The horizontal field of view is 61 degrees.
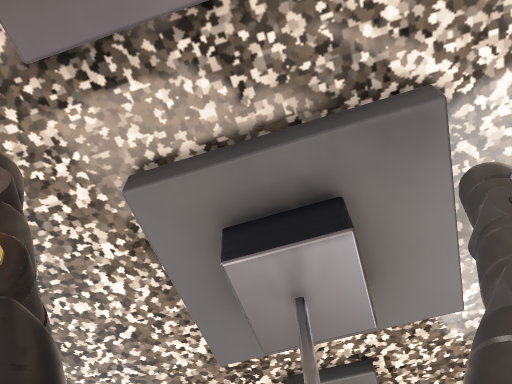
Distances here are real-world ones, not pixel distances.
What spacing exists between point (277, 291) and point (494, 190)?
11.0 cm

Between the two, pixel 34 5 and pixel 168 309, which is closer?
pixel 34 5

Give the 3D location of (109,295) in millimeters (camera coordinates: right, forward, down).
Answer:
(-93, 273, 66)

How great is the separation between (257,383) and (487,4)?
0.282 metres

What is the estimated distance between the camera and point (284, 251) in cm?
19.9

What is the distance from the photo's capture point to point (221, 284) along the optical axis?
24.6 cm

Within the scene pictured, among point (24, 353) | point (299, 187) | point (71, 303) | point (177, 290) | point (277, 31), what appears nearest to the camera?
point (24, 353)

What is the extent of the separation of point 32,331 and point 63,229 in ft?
0.564

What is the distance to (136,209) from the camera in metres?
0.218

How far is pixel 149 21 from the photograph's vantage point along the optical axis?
188 millimetres

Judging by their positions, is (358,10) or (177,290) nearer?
(358,10)

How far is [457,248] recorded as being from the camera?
23.7 cm

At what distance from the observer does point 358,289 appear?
21.3 centimetres

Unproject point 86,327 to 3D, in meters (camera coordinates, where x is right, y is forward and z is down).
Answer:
(-0.113, 0.288, 0.091)

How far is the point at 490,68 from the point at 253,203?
0.130 meters

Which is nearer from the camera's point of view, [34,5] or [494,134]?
[34,5]

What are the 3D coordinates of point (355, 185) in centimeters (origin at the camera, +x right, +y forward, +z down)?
(4.9, 21.4, -0.3)

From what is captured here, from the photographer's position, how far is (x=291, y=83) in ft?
0.671

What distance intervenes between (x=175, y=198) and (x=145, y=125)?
0.039 meters

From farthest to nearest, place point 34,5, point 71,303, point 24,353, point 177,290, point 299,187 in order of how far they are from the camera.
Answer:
1. point 71,303
2. point 177,290
3. point 299,187
4. point 34,5
5. point 24,353

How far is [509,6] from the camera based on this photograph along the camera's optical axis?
189 mm

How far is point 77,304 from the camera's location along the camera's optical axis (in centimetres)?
27.6

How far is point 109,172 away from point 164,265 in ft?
0.192
